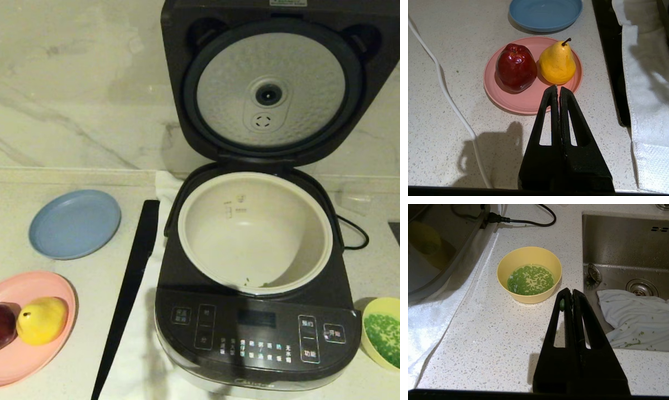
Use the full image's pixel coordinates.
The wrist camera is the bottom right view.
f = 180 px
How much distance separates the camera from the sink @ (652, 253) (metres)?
I'd say 0.483 m.
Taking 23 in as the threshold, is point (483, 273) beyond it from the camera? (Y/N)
N.
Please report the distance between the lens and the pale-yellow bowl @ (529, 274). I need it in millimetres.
The depth is 336 mm.
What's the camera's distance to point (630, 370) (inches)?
Estimated at 10.0 in.
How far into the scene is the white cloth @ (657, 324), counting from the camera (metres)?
Somewhere near 0.403 m.
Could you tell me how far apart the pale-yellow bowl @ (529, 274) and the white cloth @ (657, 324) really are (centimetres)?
Approximately 33.4 cm.
